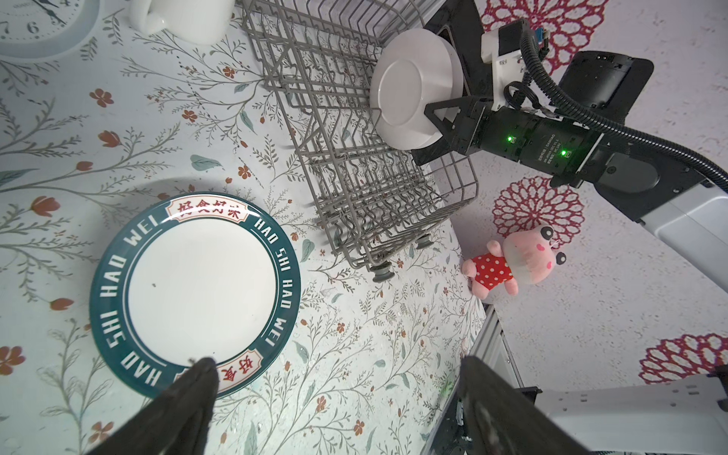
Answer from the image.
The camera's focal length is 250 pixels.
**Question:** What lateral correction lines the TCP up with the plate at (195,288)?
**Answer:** That's 14.5 cm left.

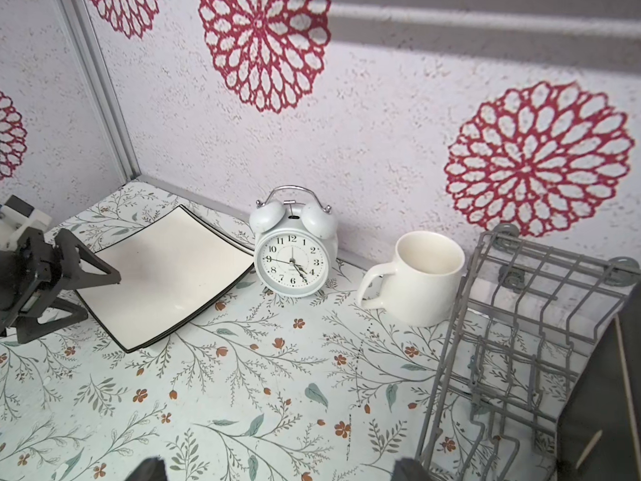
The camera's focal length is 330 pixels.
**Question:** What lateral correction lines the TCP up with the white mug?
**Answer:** That's 16.1 cm right.

